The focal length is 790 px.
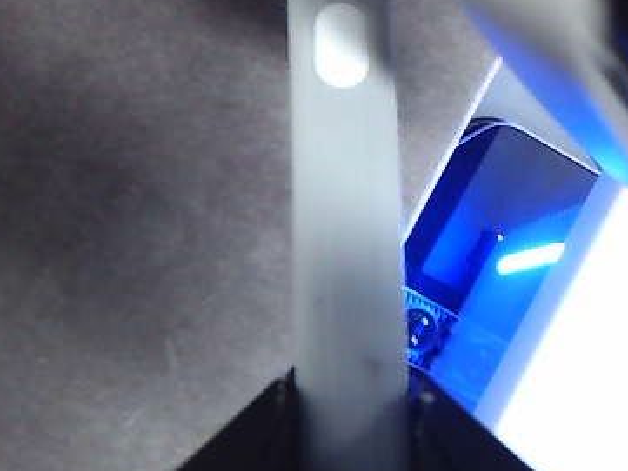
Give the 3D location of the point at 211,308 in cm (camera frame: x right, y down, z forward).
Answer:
(-2.9, 2.1, 22.6)

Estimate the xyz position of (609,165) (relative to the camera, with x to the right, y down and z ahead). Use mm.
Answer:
(47, -11, 124)

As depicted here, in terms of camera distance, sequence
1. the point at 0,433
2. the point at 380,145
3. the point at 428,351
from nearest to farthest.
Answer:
1. the point at 380,145
2. the point at 0,433
3. the point at 428,351

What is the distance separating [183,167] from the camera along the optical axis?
22.7 centimetres

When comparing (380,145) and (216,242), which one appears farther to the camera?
(216,242)

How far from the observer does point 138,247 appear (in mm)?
224

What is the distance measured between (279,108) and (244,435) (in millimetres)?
140

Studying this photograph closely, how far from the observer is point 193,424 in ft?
0.734

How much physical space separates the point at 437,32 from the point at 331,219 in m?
0.138

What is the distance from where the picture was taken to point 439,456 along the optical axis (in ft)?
0.329

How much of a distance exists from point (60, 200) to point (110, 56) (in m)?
0.043

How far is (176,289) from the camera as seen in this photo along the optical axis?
8.85 inches

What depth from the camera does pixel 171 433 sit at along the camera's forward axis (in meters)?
0.223

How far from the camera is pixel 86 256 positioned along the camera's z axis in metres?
0.223

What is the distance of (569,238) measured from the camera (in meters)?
0.246

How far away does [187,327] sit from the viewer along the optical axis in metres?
0.225

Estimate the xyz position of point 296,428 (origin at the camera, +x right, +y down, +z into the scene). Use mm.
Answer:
(-3, 29, 118)

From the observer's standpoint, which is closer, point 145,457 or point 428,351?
point 145,457

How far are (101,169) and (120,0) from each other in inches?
1.90

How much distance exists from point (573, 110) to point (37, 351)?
0.161 metres

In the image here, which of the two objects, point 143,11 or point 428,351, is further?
point 428,351

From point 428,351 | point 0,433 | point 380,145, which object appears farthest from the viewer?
point 428,351

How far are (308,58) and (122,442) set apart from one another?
14.2 cm
